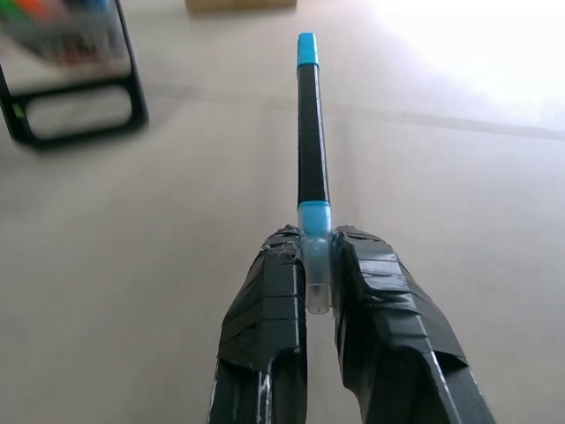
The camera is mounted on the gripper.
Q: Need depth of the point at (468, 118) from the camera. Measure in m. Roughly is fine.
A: 0.23 m
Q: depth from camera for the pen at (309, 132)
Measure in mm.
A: 127 mm
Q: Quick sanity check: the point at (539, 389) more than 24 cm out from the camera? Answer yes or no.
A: no
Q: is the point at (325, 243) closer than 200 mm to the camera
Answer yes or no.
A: yes
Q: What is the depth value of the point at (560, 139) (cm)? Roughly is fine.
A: 21 cm
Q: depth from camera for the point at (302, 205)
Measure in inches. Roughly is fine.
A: 4 in
